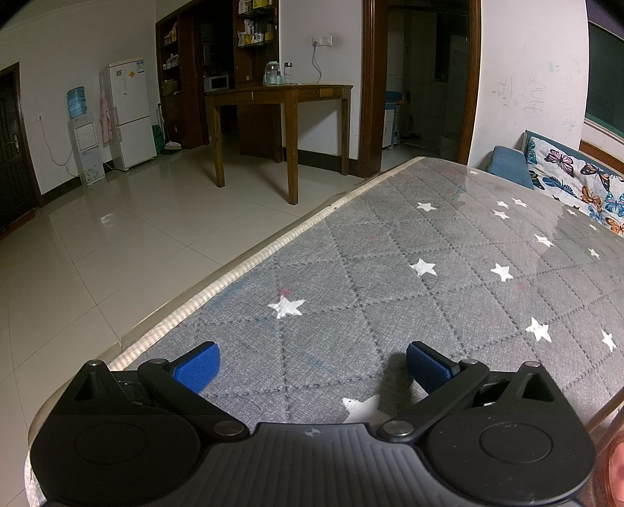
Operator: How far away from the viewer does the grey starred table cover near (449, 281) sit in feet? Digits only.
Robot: 0.7
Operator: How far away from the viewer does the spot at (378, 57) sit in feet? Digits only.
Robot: 5.7
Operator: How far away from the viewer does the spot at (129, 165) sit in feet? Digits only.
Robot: 9.2
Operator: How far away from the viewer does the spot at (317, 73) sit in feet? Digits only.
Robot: 6.5
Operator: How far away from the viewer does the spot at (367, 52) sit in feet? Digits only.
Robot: 5.5
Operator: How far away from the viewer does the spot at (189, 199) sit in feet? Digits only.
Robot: 6.5
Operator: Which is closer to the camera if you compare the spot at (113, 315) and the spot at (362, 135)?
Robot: spot at (113, 315)
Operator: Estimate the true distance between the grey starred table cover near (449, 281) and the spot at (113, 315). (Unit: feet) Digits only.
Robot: 4.3
